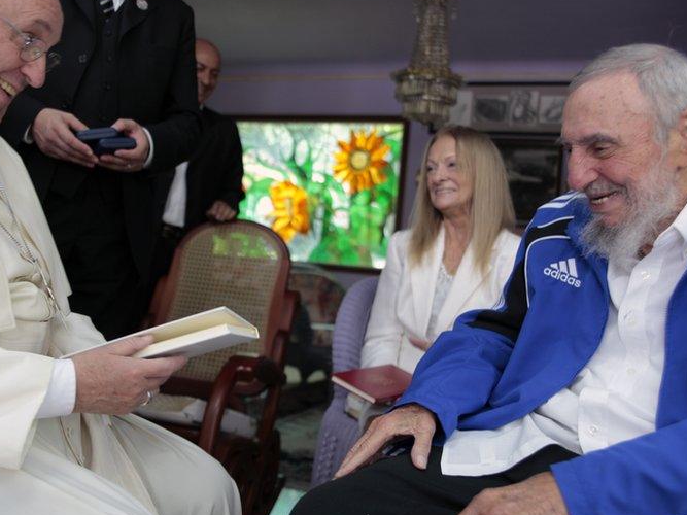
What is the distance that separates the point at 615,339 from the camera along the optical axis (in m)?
1.80

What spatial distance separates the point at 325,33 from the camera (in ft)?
27.4

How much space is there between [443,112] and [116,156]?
2985mm

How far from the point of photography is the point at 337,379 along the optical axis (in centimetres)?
229

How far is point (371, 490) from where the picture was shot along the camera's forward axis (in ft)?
5.58

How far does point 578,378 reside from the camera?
1.83m

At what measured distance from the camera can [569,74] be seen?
8.74 m

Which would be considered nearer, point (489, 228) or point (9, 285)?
point (9, 285)

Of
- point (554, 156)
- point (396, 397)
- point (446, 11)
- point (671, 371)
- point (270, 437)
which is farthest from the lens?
point (554, 156)

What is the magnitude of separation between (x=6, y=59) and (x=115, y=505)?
1.00 metres

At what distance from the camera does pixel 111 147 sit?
2.55m

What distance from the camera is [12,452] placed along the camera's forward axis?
1395mm

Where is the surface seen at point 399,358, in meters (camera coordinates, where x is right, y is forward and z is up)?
(0.23, 3.14, -0.41)

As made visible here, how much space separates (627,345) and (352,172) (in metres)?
8.12

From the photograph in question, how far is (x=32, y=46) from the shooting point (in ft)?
5.68

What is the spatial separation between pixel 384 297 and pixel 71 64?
152cm

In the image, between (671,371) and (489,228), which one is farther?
(489,228)

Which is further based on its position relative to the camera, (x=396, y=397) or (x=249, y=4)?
(x=249, y=4)

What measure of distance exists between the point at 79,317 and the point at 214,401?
21.8 inches

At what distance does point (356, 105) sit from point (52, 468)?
848cm

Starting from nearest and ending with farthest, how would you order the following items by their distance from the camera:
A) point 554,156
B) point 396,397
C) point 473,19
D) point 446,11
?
point 396,397
point 446,11
point 473,19
point 554,156

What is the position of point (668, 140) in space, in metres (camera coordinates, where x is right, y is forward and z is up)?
(0.73, 1.75, 0.26)

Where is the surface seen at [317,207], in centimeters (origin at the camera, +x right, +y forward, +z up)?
(-34, 1002, 65)
